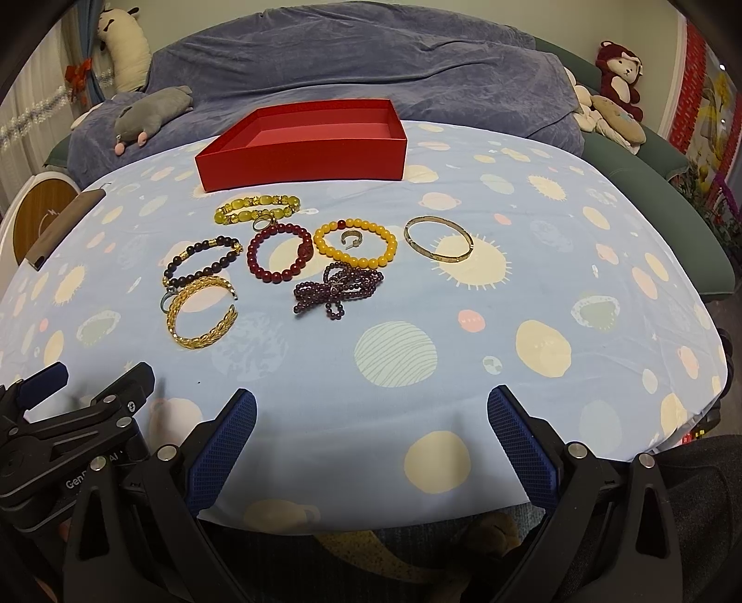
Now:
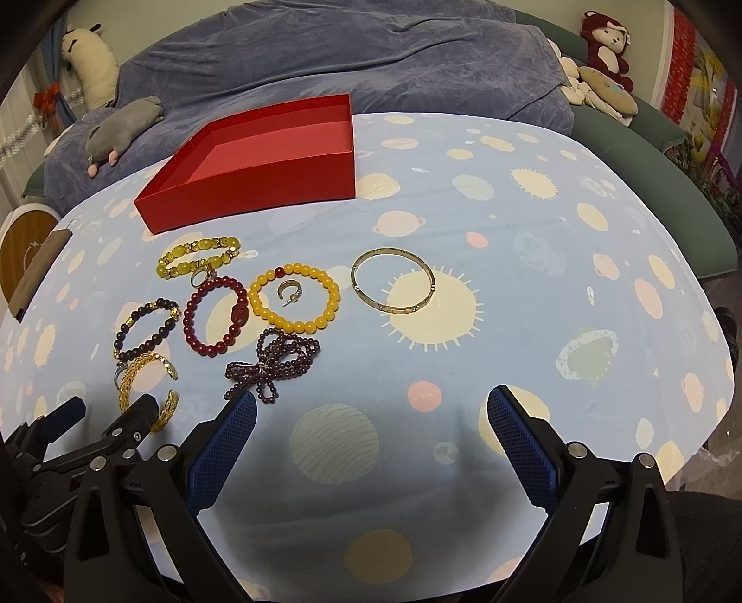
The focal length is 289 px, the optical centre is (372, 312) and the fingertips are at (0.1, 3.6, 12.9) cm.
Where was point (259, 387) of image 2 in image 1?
[327, 304]
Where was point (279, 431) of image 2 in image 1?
[344, 341]
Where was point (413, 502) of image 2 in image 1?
[468, 404]
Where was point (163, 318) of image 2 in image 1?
[224, 252]
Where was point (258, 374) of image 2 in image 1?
[329, 290]
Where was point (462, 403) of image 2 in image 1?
[501, 329]
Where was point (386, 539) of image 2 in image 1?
[446, 442]
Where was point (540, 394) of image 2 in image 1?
[561, 331]
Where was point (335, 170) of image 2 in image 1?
[388, 154]
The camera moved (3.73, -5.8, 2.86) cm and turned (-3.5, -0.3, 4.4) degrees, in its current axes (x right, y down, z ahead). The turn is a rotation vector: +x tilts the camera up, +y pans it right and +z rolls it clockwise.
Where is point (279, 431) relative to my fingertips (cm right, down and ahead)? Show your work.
In image 1: (344, 341)
Lens distortion: too large to triangulate
Depth by eye ≈ 14.6 cm
Right of the camera ≈ -5.2 cm
Down from the camera ≈ 6.7 cm
Offset = (right, down, depth) − fingertips = (-5.2, 6.7, 14.6) − (0.1, 3.6, 12.9) = (-5.3, 3.1, 1.7) cm
Between the fingers? no
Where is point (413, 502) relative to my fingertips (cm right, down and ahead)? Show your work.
In image 1: (468, 404)
Lens distortion: too large to triangulate
Depth by eye ≈ 12.3 cm
Right of the camera ≈ 2.1 cm
Down from the camera ≈ 9.7 cm
Offset = (right, down, depth) − fingertips = (2.1, 9.7, 12.3) − (0.1, 3.6, 12.9) = (2.0, 6.1, -0.6) cm
Between the fingers? no
